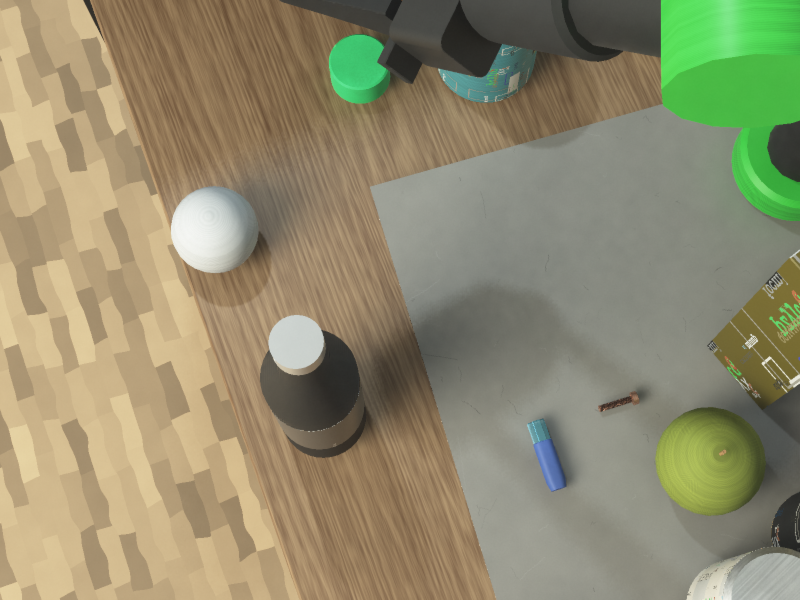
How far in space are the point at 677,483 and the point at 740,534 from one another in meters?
0.078

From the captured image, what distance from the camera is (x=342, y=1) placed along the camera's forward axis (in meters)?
0.649

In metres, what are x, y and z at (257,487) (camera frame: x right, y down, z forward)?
(-0.167, 0.219, 1.587)

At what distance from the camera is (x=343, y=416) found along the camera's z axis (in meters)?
0.835

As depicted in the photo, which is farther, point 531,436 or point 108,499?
point 108,499

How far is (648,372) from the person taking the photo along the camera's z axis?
96.1cm

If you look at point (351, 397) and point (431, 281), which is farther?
point (431, 281)

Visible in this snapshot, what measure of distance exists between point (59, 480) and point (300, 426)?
0.849 m

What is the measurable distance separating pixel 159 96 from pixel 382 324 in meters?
0.245

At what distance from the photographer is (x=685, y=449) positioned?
0.886 m

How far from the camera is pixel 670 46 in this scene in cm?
49.2

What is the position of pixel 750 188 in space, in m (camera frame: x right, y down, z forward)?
(0.251, -0.080, 0.973)

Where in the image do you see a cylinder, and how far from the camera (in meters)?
(358,69), 0.995 meters

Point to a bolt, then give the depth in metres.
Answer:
[620, 402], 0.949 metres

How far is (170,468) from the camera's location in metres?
1.594

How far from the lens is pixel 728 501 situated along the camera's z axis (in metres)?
0.884

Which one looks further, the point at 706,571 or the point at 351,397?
the point at 706,571

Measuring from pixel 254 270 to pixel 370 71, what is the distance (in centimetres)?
16.9

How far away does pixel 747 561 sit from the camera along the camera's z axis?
80.8 centimetres
